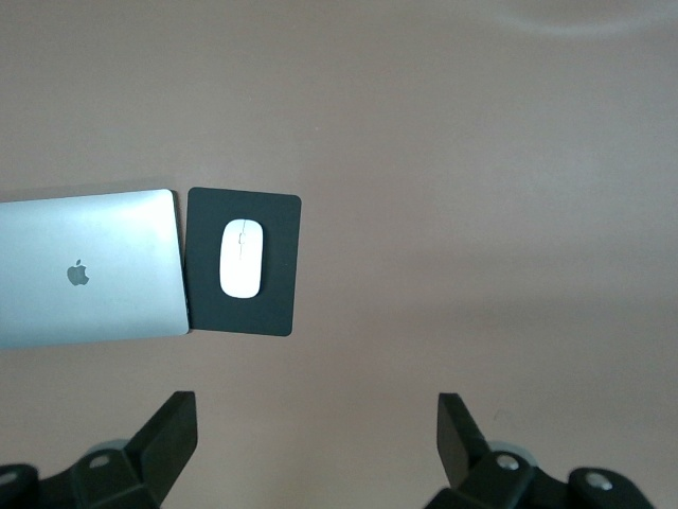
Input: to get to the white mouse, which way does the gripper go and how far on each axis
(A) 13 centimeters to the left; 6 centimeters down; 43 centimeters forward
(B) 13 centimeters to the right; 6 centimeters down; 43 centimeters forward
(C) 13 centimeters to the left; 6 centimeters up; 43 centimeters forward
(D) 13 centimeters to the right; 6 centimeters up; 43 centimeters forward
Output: C
